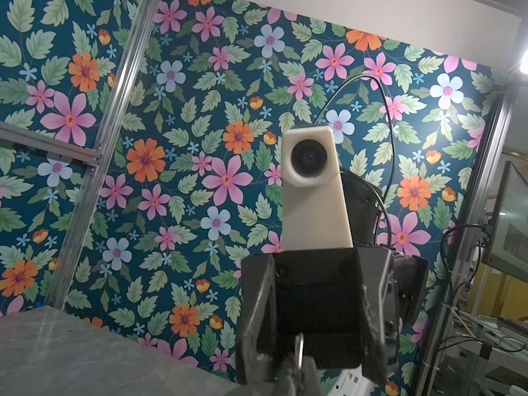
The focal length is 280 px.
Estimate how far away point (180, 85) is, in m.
0.814
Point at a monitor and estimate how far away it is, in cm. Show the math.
Pixel: (519, 210)
Edge pixels: (504, 272), (526, 180)
Size in the image = √((526 - 504)² + (272 - 180)²) = 95 px
Actual size ≈ 20.3 cm
Depth = focal length · actual size / size in the image = 280 · 20.3 / 95 = 59.8 cm
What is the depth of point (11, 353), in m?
0.558
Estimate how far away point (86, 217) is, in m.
0.809
